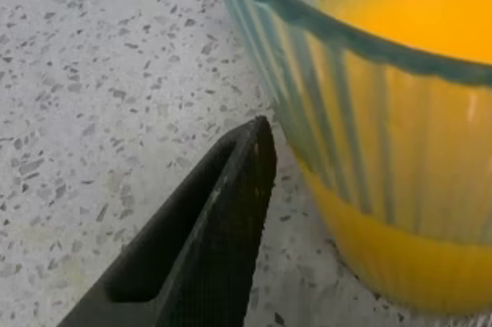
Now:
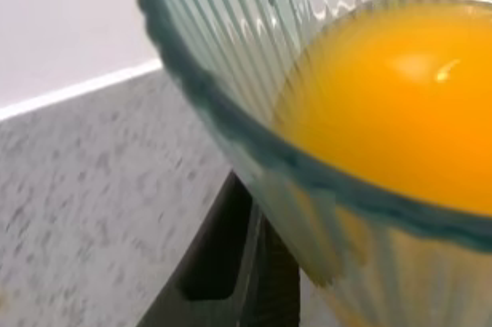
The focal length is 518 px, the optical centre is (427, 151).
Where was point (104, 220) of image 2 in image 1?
[74, 63]
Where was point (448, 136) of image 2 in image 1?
out of view
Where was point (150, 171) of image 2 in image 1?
[137, 14]
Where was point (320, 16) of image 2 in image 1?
out of view
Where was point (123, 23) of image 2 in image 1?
out of view
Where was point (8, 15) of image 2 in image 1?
out of view
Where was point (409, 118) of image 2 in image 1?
out of view
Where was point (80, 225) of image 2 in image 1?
[43, 67]
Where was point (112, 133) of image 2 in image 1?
out of view
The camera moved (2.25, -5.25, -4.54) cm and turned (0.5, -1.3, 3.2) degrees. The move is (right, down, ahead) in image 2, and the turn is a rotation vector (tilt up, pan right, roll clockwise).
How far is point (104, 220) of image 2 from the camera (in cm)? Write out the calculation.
In image 1: (74, 63)
Lens distortion: small
Corrected for the turn = (74, 63) rotated by (-0.5, 1.3, -3.2) degrees = (87, 88)
Parallax in y = 88 - 220 = -132 px
Pixels from centre = 88 - 151 = -63 px
Depth = (focal length * move down - pixels from centre * move ahead) / parallax = (518 * (-5.25) - (-63) * (-4.54)) / (-132) = (-2719.5 - 286.02) / (-132) = -3005.52 / (-132) = 22.8 cm
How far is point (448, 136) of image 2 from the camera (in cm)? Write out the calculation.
In image 1: out of view, so can't triangulate
Depth by eye ~ 10.6 cm
